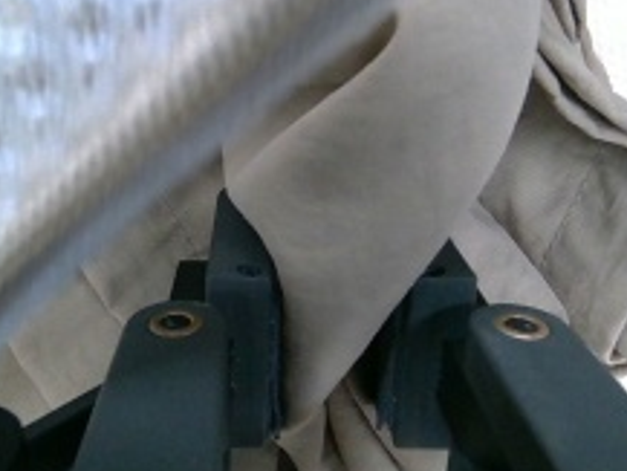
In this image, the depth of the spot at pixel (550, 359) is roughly 0.07 meters.
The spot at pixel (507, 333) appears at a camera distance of 0.08 meters.
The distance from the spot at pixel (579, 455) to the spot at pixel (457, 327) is 0.03 meters.
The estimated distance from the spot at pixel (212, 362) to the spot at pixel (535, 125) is 0.12 meters.
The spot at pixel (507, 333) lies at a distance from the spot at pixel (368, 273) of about 0.02 meters.
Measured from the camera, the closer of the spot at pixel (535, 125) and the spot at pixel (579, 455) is the spot at pixel (579, 455).
